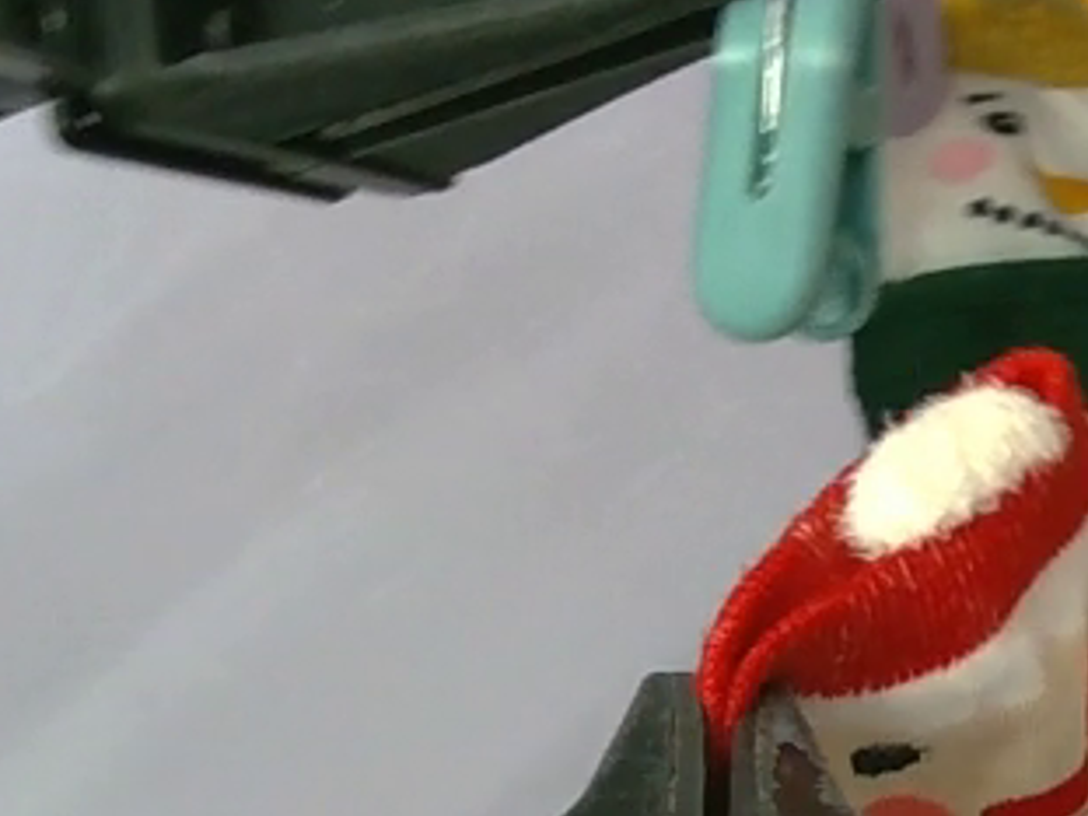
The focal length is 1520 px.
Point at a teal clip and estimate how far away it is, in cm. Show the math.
Pixel: (795, 103)
Edges: (717, 32), (874, 36)
Apparent size = √((874 - 717)² + (36 - 32)²) = 157 px
Real size ≈ 1.7 cm
Depth = focal length · real size / apparent size = 1520 · 1.7 / 157 = 16.5 cm
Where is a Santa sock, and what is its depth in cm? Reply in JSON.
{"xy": [939, 611], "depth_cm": 14.3}
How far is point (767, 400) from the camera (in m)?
0.76
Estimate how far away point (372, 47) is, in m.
0.17
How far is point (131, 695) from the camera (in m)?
0.66
